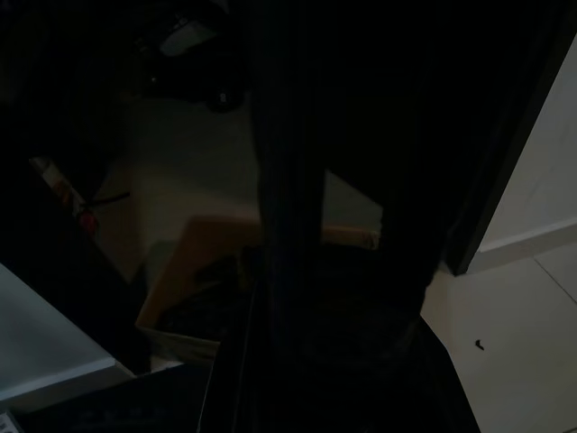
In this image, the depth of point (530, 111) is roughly 0.566 m.
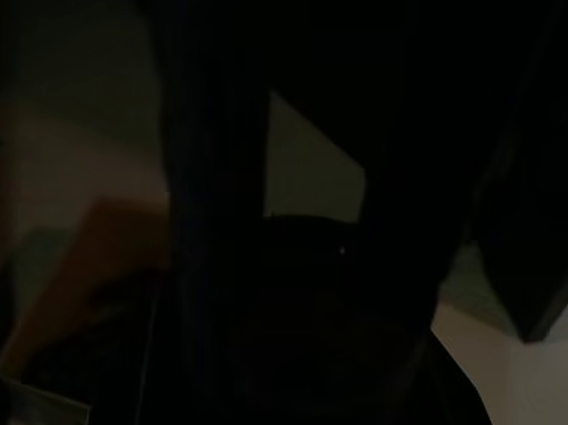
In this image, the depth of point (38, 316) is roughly 0.750 m.
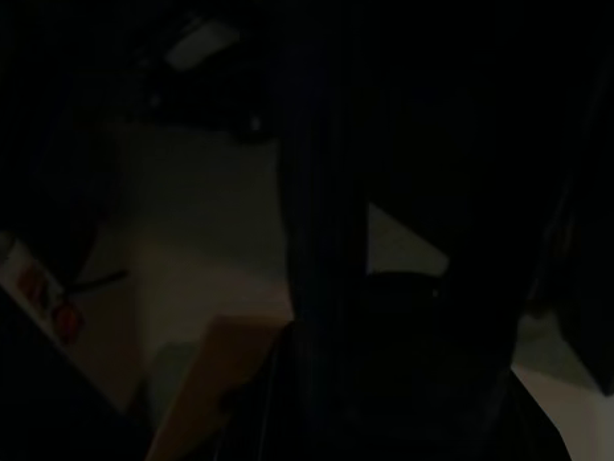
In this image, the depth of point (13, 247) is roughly 1.030 m.
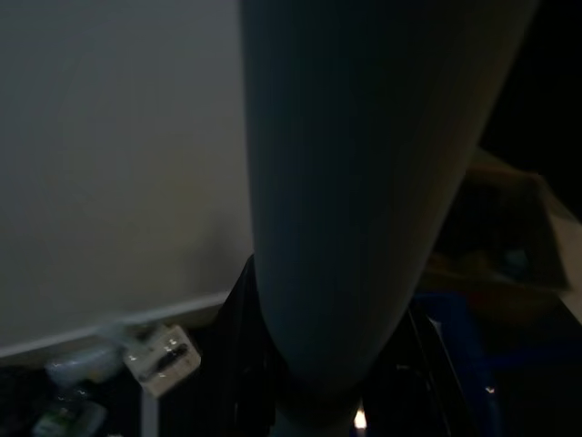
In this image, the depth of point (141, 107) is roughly 0.383 m.
